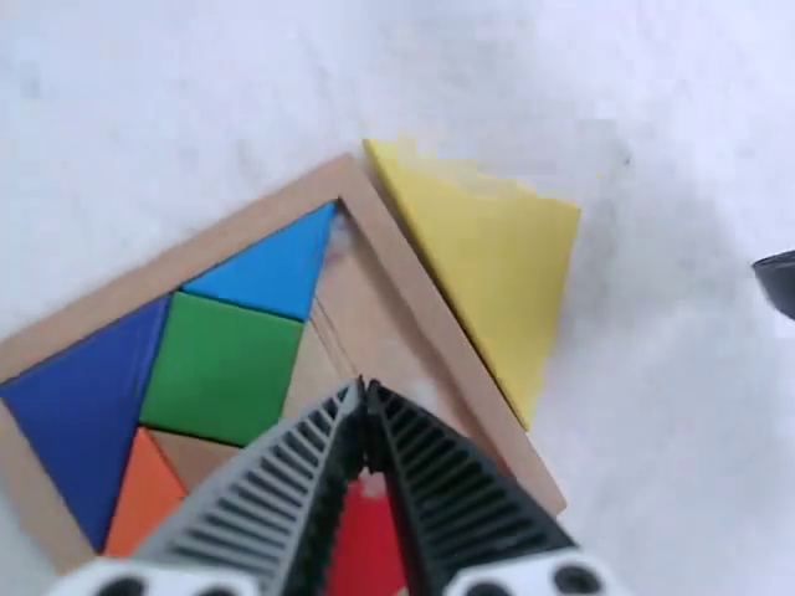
Check whether the width of the green square is under 2 cm. True or false?
False
